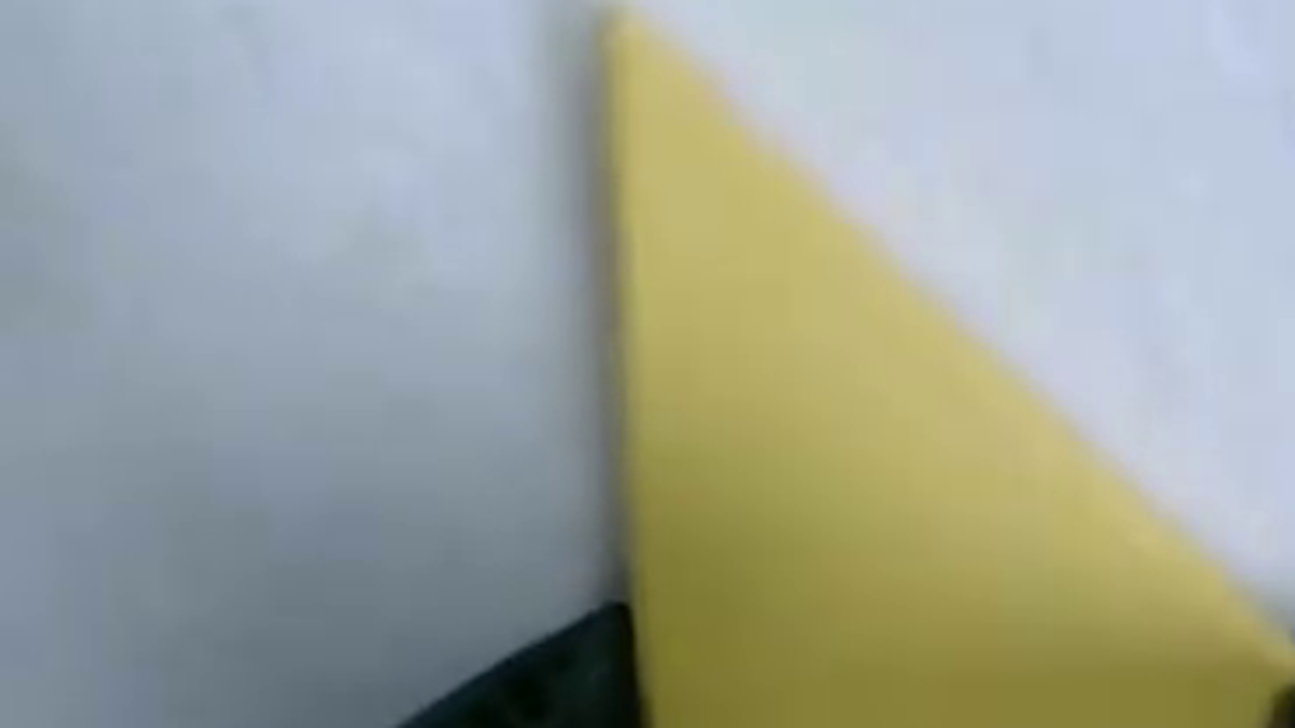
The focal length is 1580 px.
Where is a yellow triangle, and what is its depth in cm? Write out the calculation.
Location: (946, 673)
Opposite edges: (639, 627), (1236, 594)
Size in the image = √((1236 - 639)² + (627 - 594)²) = 598 px
Real size ≈ 4.9 cm
Depth = focal length × real size / size in the image = 1580 × 4.9 / 598 = 12.9 cm
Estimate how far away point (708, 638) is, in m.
0.130
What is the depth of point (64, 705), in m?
0.137
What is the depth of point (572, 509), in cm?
13.0
